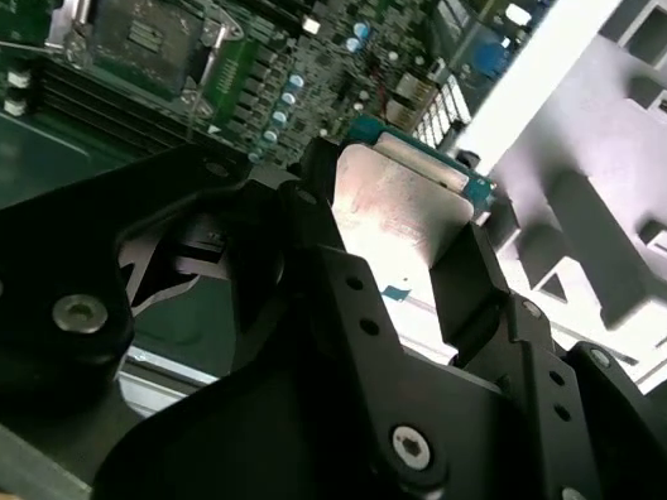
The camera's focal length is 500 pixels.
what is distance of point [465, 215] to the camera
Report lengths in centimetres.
Depth: 14.8 centimetres.
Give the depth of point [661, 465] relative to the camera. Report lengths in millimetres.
Roughly 87 millimetres from the viewpoint.
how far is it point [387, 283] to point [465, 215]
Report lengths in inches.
approx 1.4 inches
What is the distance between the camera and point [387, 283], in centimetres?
It's 16.5 centimetres away.
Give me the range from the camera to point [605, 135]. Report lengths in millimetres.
Depth: 328 millimetres.
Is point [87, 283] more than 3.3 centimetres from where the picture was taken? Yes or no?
Yes.
